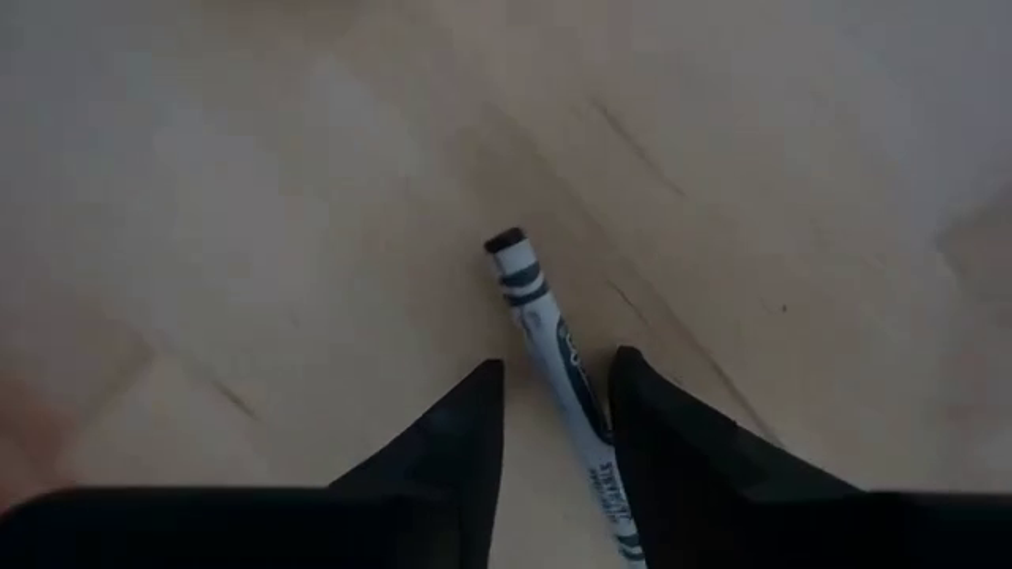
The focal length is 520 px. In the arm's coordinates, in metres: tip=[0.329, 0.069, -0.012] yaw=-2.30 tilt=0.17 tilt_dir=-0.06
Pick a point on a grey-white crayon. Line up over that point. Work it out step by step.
Grey-white crayon: at (528, 297)
Spot straight below the gripper: (558, 374)
Gap right in the image ~ -0.006 m
Gap up in the image ~ 0.019 m
Image right, in the arm's axes = (cos(yaw), sin(yaw)) = (cos(-2.30), sin(-2.30)) = (-0.666, -0.746)
Image up, in the arm's axes = (-sin(yaw), cos(yaw)) = (0.746, -0.666)
Move = gap right * image right + gap up * image up = -0.006 * (-0.666, -0.746) + 0.019 * (0.746, -0.666) = (0.018, -0.008) m
Goal = tip + move = (0.329, 0.069) + (0.018, -0.008) = (0.347, 0.061) m
Distance to move = sqrt(0.018**2 + (-0.008)**2) = 0.01970 m
Lined up before the move (within 0.02 m)? 0.01970 < 0.02, so yes
